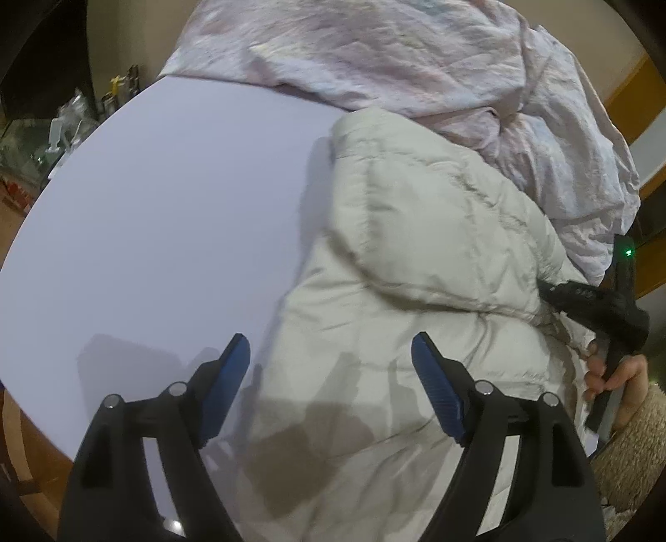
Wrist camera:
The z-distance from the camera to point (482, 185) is 20.8 centimeters.
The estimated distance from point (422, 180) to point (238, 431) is 22.2 centimeters.
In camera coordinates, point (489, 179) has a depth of 20.7 centimeters.
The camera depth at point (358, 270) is 17.4 centimeters.
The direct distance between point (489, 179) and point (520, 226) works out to 5.6 centimeters.
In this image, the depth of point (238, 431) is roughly 12.7 centimeters.
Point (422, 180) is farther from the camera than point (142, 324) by 5.3 centimeters.
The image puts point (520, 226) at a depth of 19.1 centimeters.
